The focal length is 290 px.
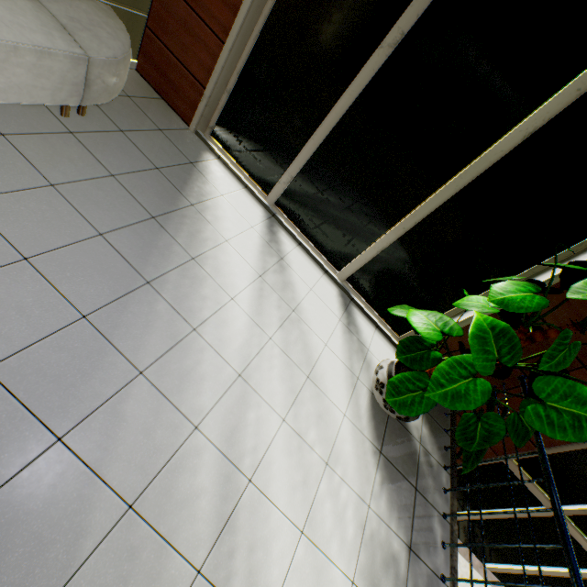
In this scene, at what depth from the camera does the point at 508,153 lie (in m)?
2.68

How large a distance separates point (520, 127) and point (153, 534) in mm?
3911

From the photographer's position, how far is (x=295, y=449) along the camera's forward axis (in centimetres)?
225

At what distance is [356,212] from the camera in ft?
11.5

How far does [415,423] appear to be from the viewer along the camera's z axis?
131 inches

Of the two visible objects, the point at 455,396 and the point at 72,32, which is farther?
the point at 72,32

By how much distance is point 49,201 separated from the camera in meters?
2.12

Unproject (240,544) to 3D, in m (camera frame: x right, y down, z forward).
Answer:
(-0.31, 1.47, 1.72)

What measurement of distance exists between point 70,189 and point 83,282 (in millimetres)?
854

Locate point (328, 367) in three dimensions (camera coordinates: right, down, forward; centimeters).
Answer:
(36, 74, 296)

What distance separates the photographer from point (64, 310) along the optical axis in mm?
1807

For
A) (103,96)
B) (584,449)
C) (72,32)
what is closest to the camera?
(72,32)

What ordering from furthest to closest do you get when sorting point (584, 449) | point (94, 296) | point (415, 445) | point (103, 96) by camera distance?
point (584, 449)
point (415, 445)
point (103, 96)
point (94, 296)

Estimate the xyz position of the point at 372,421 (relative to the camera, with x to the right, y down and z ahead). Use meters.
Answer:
(0.79, 1.28, 2.93)

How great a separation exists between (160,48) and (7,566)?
456cm

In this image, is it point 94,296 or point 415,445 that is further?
point 415,445

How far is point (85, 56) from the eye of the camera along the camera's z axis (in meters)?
2.31

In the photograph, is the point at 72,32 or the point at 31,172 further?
the point at 72,32

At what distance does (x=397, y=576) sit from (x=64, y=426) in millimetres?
2539

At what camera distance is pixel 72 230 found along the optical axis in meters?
2.10

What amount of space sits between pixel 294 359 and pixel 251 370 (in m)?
0.49

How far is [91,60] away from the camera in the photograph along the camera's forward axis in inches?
92.8

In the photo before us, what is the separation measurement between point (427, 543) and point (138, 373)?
2.80 m
